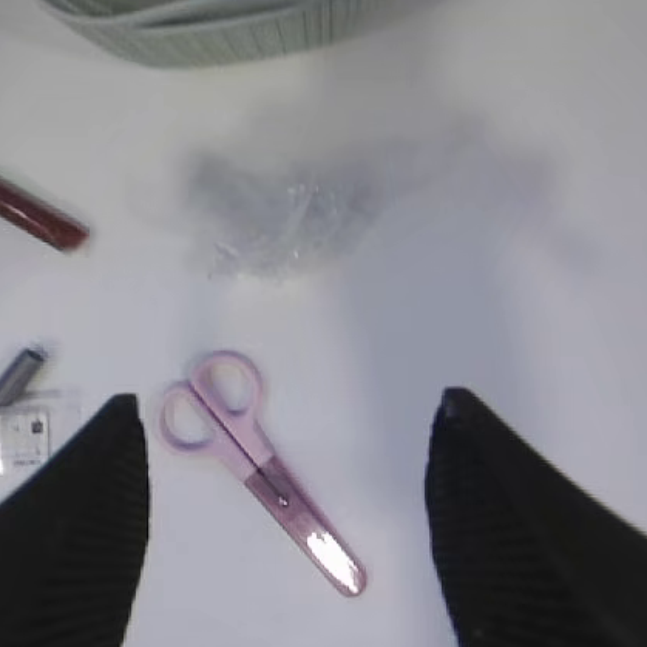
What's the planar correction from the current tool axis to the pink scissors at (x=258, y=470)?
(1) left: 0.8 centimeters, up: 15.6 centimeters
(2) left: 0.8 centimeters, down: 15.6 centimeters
(2) left: 0.8 centimeters, down: 15.6 centimeters
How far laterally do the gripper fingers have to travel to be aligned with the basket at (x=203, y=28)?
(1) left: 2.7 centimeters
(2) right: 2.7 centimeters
(1) left: 2.7 centimeters
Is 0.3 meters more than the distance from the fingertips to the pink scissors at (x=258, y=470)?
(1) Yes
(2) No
(1) Yes
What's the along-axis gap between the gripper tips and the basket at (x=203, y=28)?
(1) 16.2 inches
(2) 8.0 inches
(2) 8.0 inches
